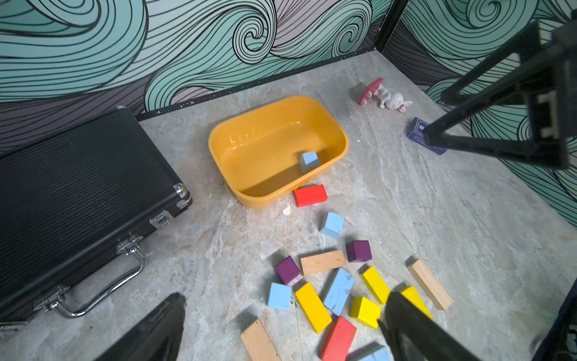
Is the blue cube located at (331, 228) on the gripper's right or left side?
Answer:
Right.
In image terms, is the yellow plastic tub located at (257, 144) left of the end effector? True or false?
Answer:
True.
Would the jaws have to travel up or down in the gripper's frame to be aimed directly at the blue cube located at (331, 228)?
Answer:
Down.
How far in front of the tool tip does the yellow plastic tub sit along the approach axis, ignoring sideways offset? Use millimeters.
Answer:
359 mm.
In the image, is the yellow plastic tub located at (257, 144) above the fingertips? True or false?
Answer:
True.
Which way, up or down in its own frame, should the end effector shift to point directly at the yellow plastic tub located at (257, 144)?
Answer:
Down.
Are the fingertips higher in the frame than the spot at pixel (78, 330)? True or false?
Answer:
True.
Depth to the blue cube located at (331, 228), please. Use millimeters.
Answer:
346 mm.
